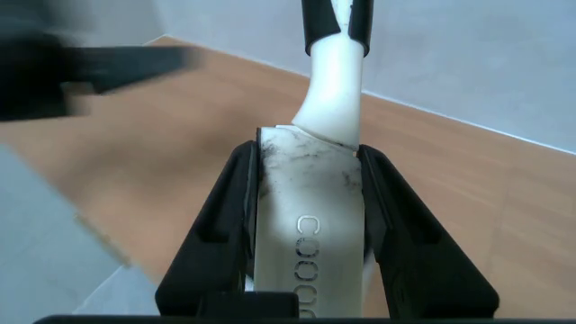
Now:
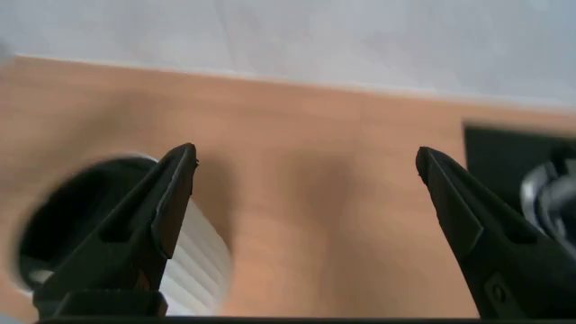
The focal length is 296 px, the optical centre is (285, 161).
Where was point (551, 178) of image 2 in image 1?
out of view
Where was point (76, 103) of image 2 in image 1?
[216, 85]
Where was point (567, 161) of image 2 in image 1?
out of view
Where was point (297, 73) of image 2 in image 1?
[451, 103]
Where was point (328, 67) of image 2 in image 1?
[492, 105]
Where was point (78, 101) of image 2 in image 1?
[217, 84]
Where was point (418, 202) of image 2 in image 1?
out of view
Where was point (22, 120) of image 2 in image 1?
[169, 91]
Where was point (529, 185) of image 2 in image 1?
out of view
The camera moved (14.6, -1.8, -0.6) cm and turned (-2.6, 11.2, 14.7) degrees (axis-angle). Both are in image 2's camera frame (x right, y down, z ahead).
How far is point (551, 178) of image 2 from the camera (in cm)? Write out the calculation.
Same point in image 1: out of view, so can't triangulate
Depth ≈ 44.0 cm
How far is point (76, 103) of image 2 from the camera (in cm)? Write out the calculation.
Same point in image 1: (216, 85)
Lens distortion: small
Corrected for the turn = (216, 85) rotated by (2.6, -11.2, -14.7) degrees = (130, 94)
Shift in x = 130 − 76 = 54 px
Pixels from centre = 130 − 285 = -155 px
Depth = (focal length × move right − pixels from centre × move ahead) ÷ shift = (296 × 14.6 − (-155) × (-0.6)) ÷ 54 = (4321.6 − 93) ÷ 54 = 4228.6 ÷ 54 = 78.3 cm
